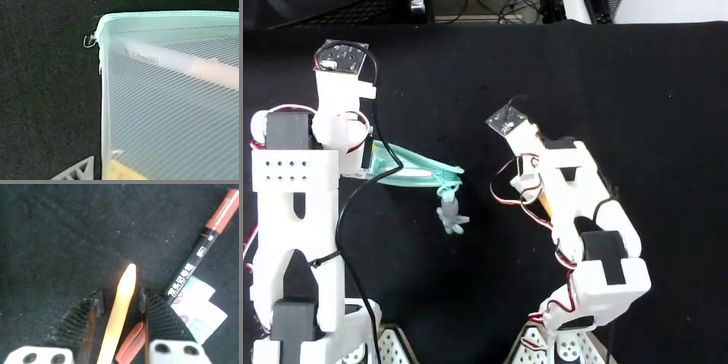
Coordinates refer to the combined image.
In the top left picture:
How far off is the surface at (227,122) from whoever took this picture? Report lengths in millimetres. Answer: Depth: 172 mm.
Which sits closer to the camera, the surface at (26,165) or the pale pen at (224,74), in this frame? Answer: the pale pen at (224,74)
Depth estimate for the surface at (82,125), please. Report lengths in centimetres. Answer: Close to 25.3 cm.
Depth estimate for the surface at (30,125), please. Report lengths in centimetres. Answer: The depth is 25.4 cm.
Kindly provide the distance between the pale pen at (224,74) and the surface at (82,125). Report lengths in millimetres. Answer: approx 106 mm
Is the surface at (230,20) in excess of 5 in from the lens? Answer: Yep.
